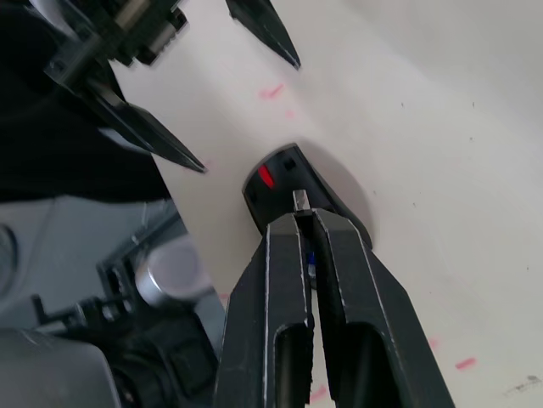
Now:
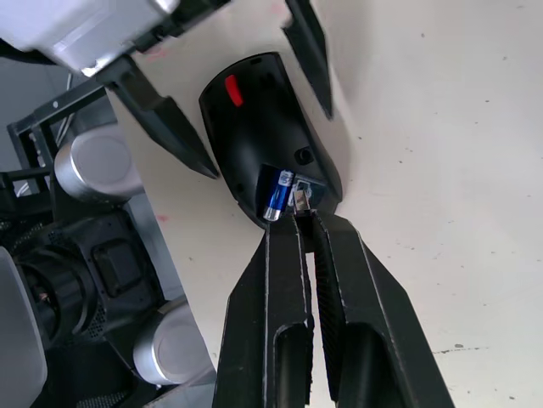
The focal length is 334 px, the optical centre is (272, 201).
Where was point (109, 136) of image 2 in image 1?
[178, 248]
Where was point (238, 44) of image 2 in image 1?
[267, 146]
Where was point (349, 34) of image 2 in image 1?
[346, 119]
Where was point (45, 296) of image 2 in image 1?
[129, 396]
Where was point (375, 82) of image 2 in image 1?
[375, 147]
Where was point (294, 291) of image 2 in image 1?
on the gripper
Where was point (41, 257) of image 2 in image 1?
[126, 360]
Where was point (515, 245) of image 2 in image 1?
out of view
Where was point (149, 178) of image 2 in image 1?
[211, 264]
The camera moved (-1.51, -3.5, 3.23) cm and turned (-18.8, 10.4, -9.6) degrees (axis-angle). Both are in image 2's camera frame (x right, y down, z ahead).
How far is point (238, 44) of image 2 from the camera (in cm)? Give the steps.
Same point in image 1: (267, 146)
Lens distortion: small
With the camera's turn undone = (267, 146) rotated by (18.8, -10.4, 9.6) degrees = (222, 15)
Shift in y = 15 - 44 = -29 px
Pixels from centre = 15 - 201 = -186 px
Depth = (focal length * move down - pixels from centre * move ahead) / shift = (334 * (-3.5) - (-186) * 3.23) / (-29) = (-1169 - (-600.78)) / (-29) = -568.22 / (-29) = 19.6 cm
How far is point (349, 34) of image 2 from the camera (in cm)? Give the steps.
Same point in image 1: (346, 119)
Lens distortion: small
With the camera's turn undone = (346, 119) rotated by (18.8, -10.4, 9.6) degrees = (314, 3)
Shift in x = 314 - 349 = -35 px
Pixels from centre = 314 - 272 = 42 px
Depth = (focal length * move right - pixels from centre * move ahead) / shift = (334 * (-1.51) - 42 * 3.23) / (-35) = (-504.34 - 135.66) / (-35) = -640 / (-35) = 18.3 cm
